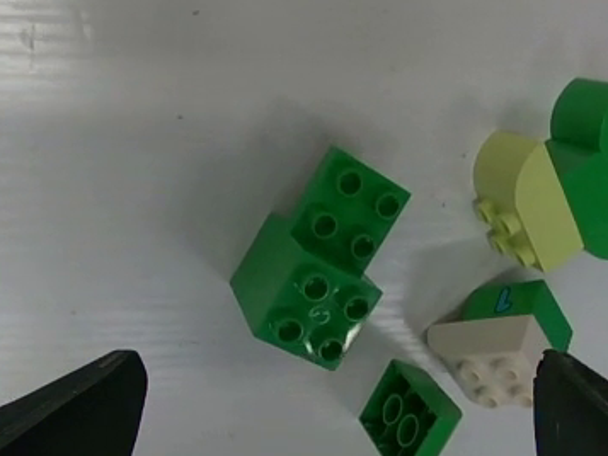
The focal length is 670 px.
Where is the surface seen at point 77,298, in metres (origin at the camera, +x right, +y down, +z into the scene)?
(-0.079, 0.025, 0.237)

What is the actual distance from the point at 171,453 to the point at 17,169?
0.402 feet

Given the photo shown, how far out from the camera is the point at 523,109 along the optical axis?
26.3 cm

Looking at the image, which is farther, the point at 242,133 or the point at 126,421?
the point at 242,133

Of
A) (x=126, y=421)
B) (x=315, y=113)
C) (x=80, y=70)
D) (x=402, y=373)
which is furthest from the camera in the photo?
(x=402, y=373)

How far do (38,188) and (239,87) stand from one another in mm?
74

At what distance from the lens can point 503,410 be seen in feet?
0.99

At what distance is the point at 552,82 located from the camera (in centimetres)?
26.3

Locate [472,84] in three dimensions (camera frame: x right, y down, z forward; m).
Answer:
(0.063, -0.054, 0.254)

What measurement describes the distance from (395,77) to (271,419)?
0.14 metres

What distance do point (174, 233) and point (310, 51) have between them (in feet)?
0.26

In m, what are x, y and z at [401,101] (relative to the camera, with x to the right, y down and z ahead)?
(0.036, -0.046, 0.249)

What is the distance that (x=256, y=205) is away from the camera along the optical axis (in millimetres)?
245

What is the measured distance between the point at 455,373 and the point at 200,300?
106 mm

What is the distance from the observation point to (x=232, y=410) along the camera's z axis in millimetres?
265

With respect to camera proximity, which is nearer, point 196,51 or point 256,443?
point 196,51

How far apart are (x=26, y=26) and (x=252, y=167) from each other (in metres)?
0.08

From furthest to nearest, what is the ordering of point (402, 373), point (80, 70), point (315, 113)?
point (402, 373), point (315, 113), point (80, 70)

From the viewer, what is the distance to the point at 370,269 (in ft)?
0.87

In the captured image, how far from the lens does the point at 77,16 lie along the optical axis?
0.21 meters

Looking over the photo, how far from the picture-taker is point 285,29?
23.1 centimetres

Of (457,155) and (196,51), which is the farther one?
(457,155)

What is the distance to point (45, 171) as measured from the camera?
0.22m
